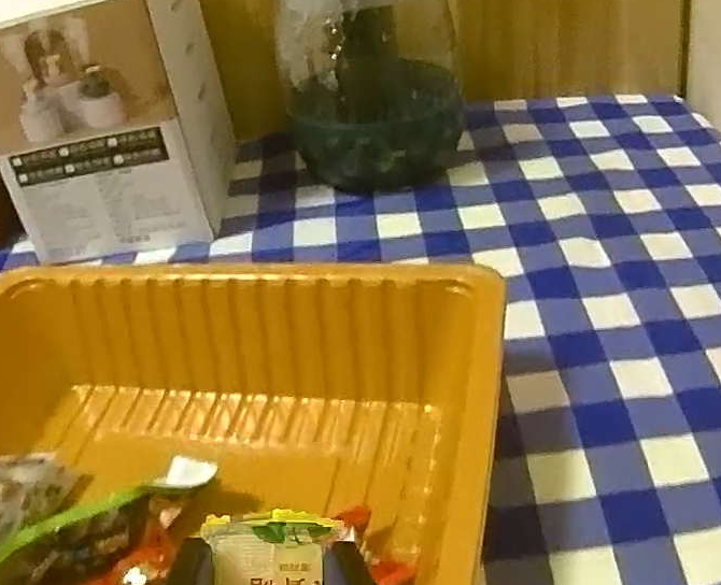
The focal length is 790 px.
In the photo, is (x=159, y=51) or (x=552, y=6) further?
(x=552, y=6)

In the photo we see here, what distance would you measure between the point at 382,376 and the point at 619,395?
0.120m

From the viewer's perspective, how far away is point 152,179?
20.35 inches

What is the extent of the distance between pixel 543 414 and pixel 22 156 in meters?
0.370

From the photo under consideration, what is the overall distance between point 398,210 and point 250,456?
0.756 ft

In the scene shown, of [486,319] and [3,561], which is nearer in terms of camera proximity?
[3,561]

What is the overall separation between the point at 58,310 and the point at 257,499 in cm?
16.0

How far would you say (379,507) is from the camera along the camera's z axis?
348 millimetres

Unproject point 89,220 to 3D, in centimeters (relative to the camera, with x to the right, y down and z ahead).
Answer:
(-18.6, -5.2, 53.5)

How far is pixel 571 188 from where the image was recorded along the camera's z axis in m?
0.552

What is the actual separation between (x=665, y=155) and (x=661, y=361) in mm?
236

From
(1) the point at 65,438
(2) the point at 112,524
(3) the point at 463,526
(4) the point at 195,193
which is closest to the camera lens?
(3) the point at 463,526

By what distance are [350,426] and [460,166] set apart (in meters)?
0.268

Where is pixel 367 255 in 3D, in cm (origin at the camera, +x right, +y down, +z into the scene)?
(0.5, -2.3, 50.9)

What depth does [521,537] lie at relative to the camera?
0.326 meters

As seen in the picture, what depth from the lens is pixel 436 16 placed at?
0.510 metres

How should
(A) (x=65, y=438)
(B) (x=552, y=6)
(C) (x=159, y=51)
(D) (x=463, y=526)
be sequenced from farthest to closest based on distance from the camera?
(B) (x=552, y=6) → (C) (x=159, y=51) → (A) (x=65, y=438) → (D) (x=463, y=526)

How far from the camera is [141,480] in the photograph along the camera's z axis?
0.377 m

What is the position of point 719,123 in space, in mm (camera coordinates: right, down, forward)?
(303, -146, 620)

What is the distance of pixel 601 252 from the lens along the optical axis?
48.7cm

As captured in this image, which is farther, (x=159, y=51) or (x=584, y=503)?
(x=159, y=51)

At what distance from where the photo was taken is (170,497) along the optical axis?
13.06 inches

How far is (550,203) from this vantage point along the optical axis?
536mm
